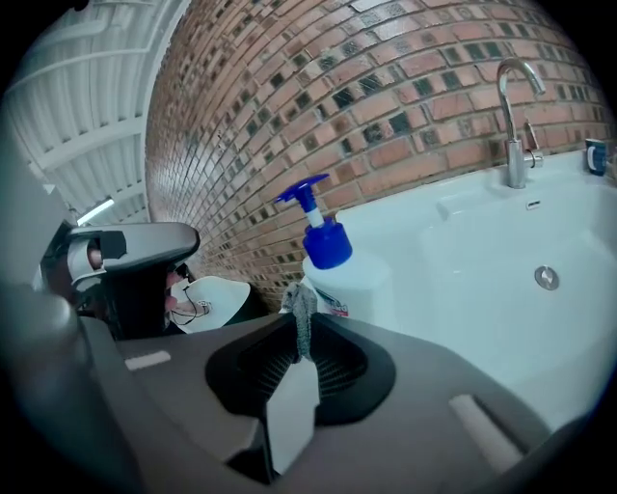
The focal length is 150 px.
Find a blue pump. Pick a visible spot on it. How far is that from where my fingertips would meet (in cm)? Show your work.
Where the fingertips would meet: pixel (297, 312), depth: about 10.7 cm
Blue pump: pixel (326, 244), depth: about 8.5 cm
Forward = object depth - fingertip depth = 8.5 - 10.7 = -2.2 cm
Right of the fingertips: about 1.8 cm
Down from the fingertips: about -5.3 cm
Total distance = sqrt(forward^2 + right^2 + down^2) = sqrt((-2.2)^2 + 1.8^2 + (-5.3)^2) = 6.0 cm
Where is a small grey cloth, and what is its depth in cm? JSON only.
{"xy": [299, 297], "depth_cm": 10.8}
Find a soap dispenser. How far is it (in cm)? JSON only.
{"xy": [350, 278], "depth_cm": 7.8}
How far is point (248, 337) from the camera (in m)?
0.067
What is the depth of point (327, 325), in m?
0.082
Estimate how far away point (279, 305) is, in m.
1.066
